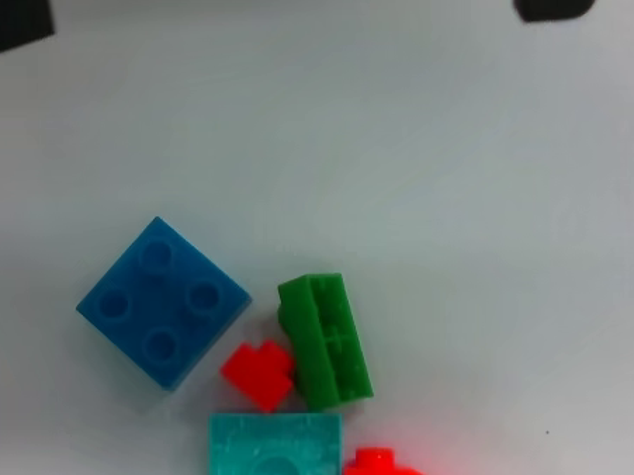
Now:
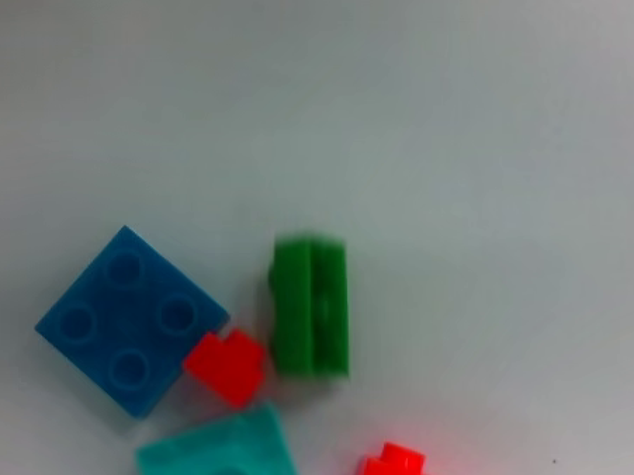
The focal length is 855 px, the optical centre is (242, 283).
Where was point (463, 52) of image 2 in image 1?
[470, 59]
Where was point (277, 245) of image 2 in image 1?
moved
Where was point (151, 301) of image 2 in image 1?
[180, 284]
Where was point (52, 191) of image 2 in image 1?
[92, 185]
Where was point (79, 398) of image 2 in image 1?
[115, 372]
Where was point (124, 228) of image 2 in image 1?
[156, 219]
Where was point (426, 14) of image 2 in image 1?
[436, 24]
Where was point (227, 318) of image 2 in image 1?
[249, 301]
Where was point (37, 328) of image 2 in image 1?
[78, 308]
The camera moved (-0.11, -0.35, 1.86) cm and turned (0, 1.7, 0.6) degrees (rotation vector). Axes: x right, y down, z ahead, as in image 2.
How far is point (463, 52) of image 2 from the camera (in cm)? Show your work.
Match in image 1: (470, 59)
Lens distortion: small
Corrected for the turn = (470, 59) rotated by (0, -1.7, -0.6) degrees = (441, 58)
Parallax in x = 441 - 463 = -22 px
Pixels from centre = 441 - 242 = 199 px
Depth = (focal length * move right - pixels from centre * move ahead) / parallax = (855 * (-0.11) - 199 * 1.86) / (-22) = (-94.05 - 370.14) / (-22) = -464.19 / (-22) = 21.1 cm
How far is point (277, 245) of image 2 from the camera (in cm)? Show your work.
Match in image 1: it moved, so can't triangulate
Depth by eye: about 18.8 cm
